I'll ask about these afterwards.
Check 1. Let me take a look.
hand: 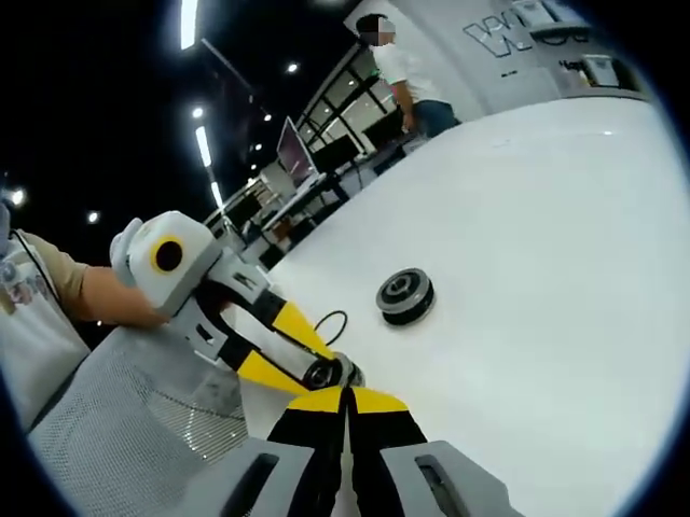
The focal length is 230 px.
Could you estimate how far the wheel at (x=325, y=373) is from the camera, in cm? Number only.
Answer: 13.7
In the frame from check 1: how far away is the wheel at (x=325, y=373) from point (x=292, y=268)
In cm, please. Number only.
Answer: 34.5
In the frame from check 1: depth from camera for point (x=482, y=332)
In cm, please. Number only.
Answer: 11.1
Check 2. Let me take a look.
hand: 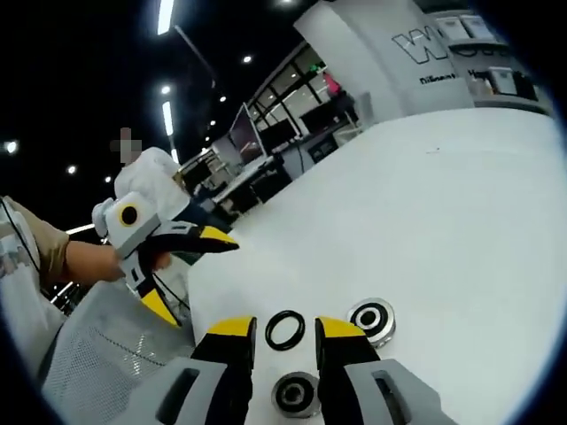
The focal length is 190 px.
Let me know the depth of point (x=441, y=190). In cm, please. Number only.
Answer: 20.5
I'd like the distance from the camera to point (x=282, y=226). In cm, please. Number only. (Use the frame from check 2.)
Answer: 40.3
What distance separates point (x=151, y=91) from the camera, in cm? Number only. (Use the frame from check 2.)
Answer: 154.1
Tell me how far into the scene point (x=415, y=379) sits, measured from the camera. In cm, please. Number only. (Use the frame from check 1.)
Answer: 11.7
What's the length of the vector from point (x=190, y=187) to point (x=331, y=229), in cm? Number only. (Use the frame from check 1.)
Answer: 408.2
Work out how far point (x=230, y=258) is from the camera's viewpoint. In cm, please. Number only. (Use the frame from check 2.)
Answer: 40.4
